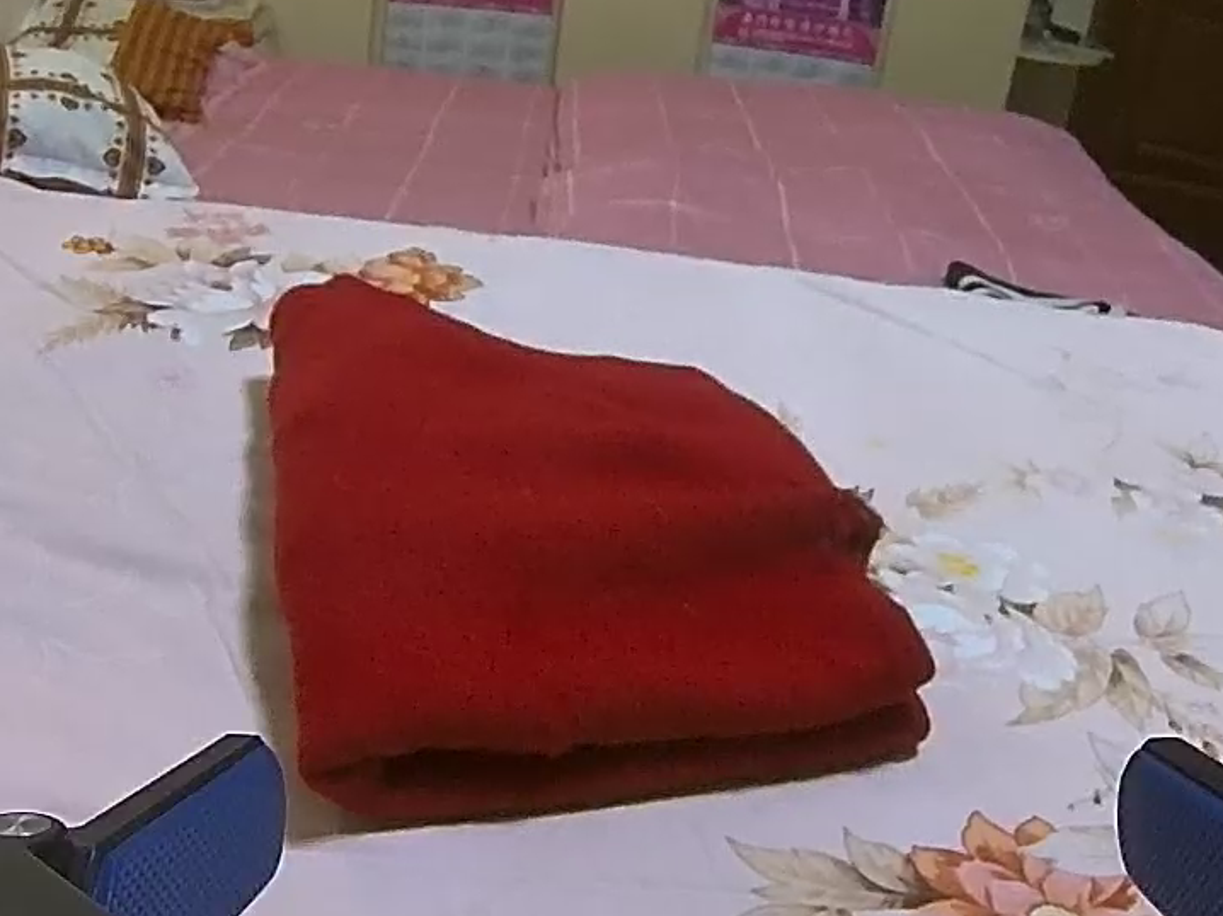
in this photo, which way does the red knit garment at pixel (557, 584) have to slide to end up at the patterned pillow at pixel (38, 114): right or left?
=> left
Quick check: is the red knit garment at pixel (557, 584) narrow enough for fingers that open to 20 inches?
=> Yes
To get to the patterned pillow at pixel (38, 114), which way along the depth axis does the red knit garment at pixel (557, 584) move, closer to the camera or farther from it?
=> farther
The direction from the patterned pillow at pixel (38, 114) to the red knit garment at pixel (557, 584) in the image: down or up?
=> down
